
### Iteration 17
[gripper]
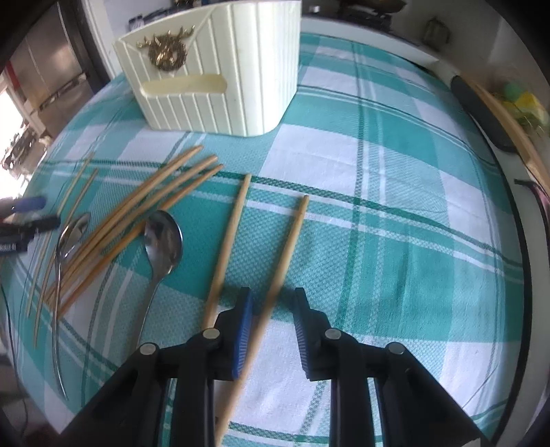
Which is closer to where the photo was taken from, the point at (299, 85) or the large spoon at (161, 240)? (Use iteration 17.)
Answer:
The closer one is the large spoon at (161, 240).

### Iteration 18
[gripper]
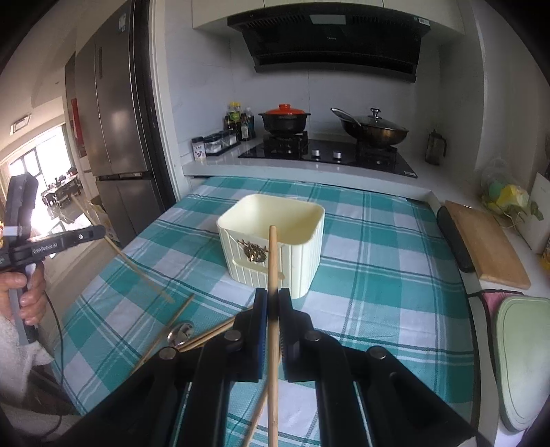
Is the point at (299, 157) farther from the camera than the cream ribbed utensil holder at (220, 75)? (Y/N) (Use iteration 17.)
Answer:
Y.

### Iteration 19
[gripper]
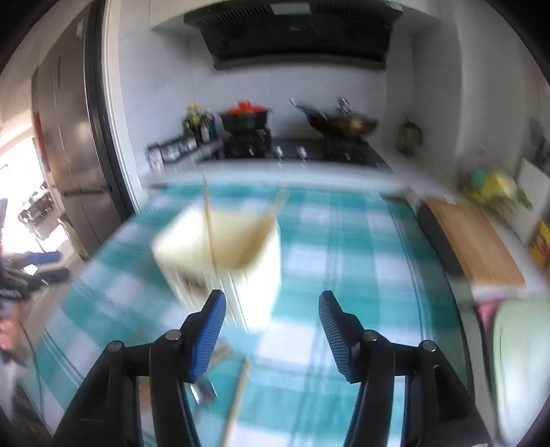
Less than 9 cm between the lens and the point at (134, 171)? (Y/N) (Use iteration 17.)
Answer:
N.
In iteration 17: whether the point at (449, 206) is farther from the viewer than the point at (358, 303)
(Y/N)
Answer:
Y.
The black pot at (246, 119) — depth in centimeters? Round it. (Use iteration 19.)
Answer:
Somewhere near 78 cm.
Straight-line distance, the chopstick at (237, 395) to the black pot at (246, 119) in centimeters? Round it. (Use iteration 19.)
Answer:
~90 cm
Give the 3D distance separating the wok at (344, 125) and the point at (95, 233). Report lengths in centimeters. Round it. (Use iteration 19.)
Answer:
Roughly 153 cm.
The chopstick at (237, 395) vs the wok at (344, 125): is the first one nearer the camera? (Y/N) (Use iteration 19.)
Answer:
Y.
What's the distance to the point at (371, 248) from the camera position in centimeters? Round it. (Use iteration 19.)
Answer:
The camera is 42 cm from the point at (371, 248).
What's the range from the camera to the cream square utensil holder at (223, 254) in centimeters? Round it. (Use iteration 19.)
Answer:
Maybe 35 cm.
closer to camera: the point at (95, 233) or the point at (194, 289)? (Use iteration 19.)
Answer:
That's the point at (194, 289).
